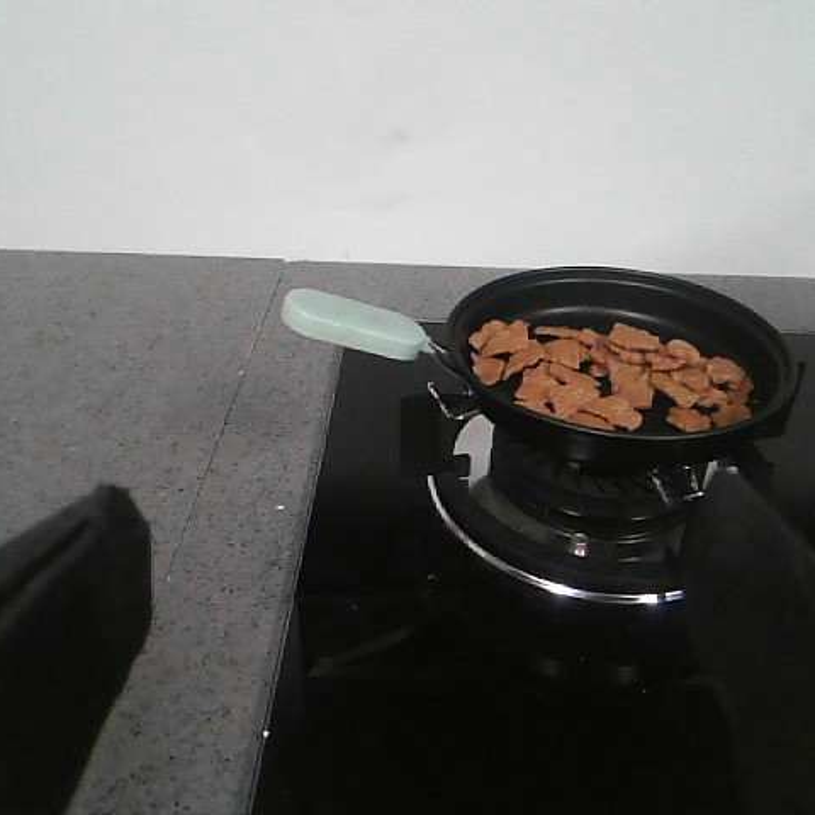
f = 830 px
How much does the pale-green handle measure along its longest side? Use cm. Roughly 6.7 cm
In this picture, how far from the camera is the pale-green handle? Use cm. Roughly 35.9 cm
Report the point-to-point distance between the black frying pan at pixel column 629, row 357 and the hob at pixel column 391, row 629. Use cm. Roughly 17.1 cm
